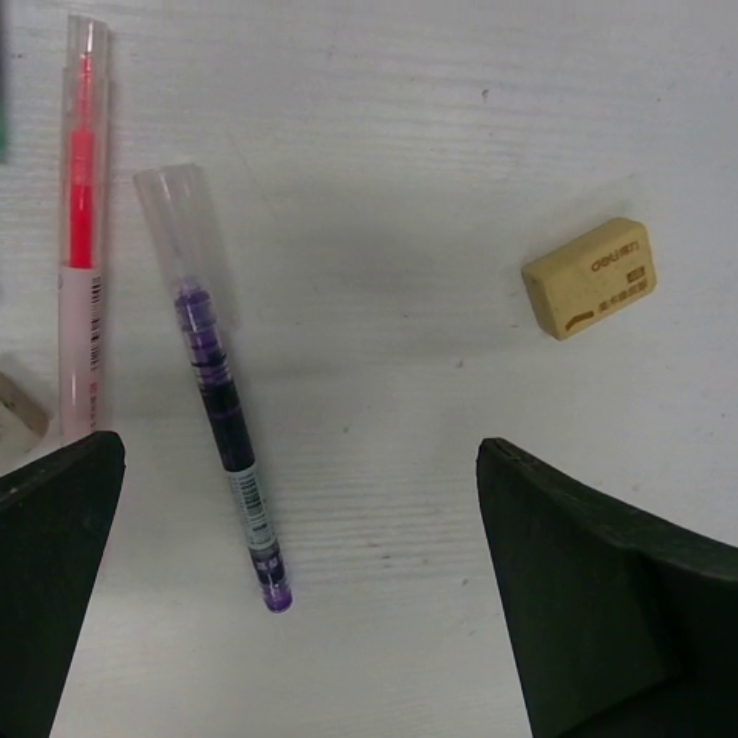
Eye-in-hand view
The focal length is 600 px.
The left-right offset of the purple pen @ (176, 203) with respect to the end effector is 2.9 cm to the left.
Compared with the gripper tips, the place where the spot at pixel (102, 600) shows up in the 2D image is lower.
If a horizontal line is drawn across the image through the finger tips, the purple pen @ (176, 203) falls above it.
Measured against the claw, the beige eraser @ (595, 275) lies right.
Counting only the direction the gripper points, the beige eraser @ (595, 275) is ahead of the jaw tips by 4.4 cm.
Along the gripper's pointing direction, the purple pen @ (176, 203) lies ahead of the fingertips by 4.3 cm.
